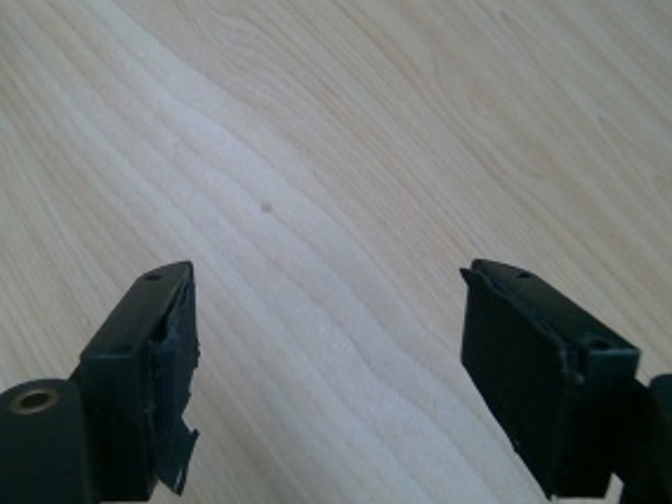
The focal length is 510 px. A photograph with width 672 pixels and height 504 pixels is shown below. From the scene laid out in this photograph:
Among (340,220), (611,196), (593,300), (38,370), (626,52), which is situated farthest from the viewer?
(626,52)

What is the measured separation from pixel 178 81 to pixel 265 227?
0.071 metres

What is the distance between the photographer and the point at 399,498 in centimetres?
16.4

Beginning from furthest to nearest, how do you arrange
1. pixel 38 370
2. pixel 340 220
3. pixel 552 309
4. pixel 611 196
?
1. pixel 611 196
2. pixel 340 220
3. pixel 38 370
4. pixel 552 309

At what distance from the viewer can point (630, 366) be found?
7.1 centimetres

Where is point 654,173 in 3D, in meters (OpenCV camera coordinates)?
(0.157, -0.039, 0.271)

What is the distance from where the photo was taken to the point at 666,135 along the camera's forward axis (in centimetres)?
28.7

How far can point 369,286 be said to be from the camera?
0.191 metres

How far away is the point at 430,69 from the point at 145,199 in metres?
0.150

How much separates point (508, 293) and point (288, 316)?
0.099 metres

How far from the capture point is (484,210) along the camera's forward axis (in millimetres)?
225

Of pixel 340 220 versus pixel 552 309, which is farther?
pixel 340 220

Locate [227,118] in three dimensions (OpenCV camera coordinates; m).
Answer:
(-0.043, -0.053, 0.201)

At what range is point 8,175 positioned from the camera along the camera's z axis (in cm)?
16.2

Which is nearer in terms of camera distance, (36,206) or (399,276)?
(36,206)

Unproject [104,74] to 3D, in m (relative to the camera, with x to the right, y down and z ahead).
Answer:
(-0.089, -0.069, 0.190)

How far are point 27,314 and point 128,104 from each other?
87 millimetres

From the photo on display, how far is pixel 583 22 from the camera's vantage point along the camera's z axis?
30.7 centimetres

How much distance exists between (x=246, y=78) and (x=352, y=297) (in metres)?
0.102

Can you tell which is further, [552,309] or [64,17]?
[64,17]

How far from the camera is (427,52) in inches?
10.00

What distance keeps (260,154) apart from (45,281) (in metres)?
0.090

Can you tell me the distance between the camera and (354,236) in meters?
0.198
